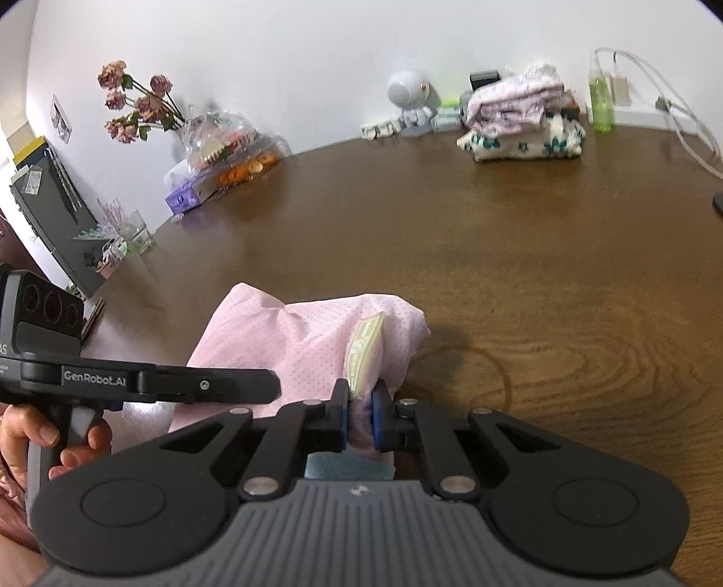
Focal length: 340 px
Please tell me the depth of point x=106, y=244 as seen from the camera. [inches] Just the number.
76.4
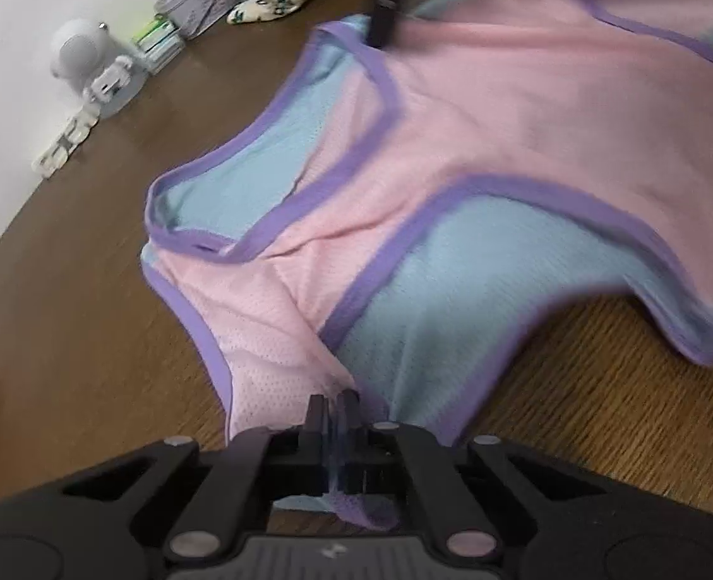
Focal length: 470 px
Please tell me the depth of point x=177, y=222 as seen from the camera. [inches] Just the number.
10.2
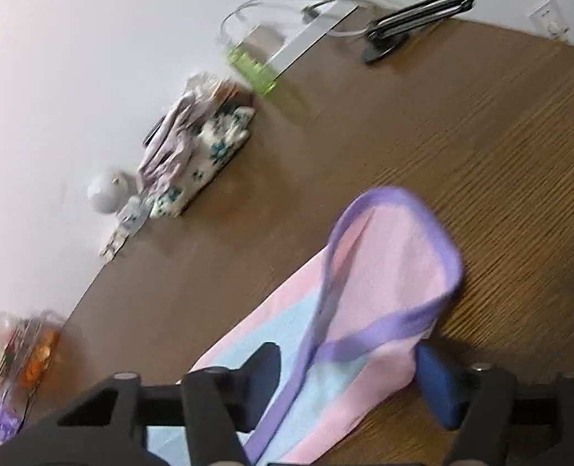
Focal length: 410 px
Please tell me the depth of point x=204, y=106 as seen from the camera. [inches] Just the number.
20.4
